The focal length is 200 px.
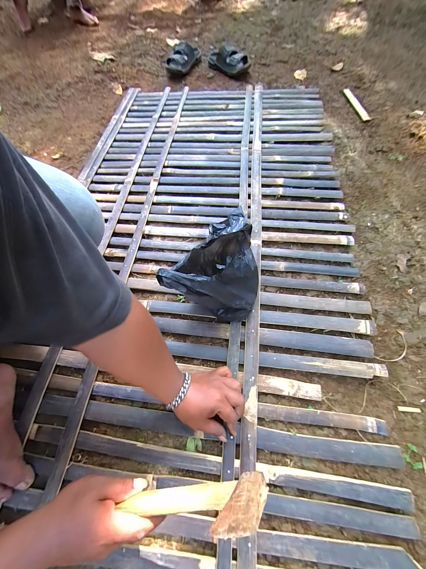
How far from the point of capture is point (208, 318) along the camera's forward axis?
0.487 meters

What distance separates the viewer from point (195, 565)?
315mm

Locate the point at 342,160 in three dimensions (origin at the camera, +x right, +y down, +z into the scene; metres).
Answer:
(0.460, -0.437, 0.725)

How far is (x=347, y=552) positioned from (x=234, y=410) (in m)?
0.256

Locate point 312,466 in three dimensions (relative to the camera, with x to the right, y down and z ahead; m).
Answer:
(0.177, 0.323, 0.365)

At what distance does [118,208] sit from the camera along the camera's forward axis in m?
0.663

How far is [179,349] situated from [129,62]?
68.60 inches

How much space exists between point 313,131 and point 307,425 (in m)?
0.981

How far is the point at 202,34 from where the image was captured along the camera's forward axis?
1320 millimetres

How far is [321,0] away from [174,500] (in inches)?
94.34

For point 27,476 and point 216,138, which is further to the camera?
point 216,138

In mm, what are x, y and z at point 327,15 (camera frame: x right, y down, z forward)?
(757, -1776, 1353)

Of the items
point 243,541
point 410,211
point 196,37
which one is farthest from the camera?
point 196,37

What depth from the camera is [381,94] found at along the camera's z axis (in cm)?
91.6

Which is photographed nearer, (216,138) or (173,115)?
(216,138)

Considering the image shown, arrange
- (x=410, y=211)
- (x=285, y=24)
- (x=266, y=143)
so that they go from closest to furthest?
(x=410, y=211), (x=266, y=143), (x=285, y=24)

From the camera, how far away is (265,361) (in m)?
0.435

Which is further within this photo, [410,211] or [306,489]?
[410,211]

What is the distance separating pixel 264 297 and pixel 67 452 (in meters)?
0.494

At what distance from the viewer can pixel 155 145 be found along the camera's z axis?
817 millimetres

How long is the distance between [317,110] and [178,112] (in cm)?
59.6

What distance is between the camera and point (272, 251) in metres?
0.558

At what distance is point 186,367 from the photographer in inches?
17.18
